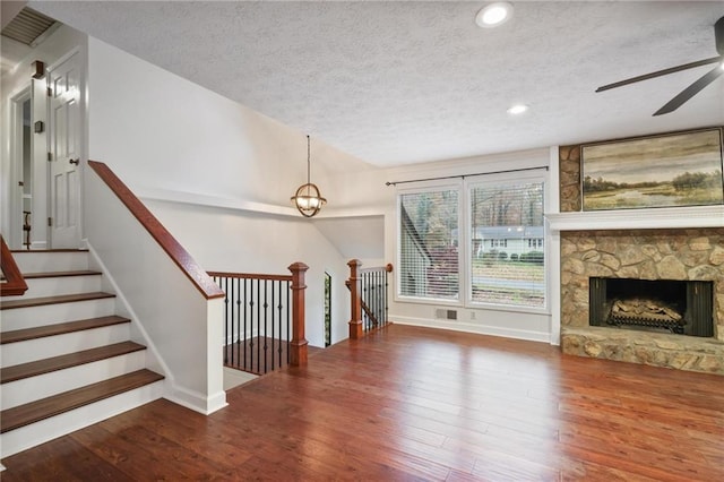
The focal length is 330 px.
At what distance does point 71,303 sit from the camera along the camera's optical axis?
8.89 feet

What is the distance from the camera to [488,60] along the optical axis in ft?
7.43

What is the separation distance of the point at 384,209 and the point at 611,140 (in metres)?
3.15

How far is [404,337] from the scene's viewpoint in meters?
4.51

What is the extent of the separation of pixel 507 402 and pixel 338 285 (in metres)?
5.21

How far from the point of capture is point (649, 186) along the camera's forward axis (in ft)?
12.5

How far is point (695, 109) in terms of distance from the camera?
312cm

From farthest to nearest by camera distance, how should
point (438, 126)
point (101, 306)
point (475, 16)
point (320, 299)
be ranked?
point (320, 299) > point (438, 126) > point (101, 306) > point (475, 16)

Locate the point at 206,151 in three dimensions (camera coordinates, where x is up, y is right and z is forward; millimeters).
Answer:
(1312, -2270, 4848)

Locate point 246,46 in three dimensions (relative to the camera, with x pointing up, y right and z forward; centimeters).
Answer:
(123, -73, 210)

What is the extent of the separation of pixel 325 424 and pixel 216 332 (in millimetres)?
1032

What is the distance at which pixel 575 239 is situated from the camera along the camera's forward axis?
421cm

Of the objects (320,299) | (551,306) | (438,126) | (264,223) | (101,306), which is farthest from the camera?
(320,299)

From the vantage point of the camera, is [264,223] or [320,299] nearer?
[264,223]

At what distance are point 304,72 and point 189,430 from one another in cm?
260

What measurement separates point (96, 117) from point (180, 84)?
1.27m

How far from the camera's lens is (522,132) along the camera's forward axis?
3.74 m

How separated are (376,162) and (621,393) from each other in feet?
12.7

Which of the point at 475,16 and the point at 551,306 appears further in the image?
the point at 551,306

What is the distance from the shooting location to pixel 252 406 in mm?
2564

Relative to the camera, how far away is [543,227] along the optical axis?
4.38m

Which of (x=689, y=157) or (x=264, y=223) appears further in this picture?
(x=264, y=223)

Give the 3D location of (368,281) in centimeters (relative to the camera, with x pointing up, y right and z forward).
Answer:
(-69, 11, 570)
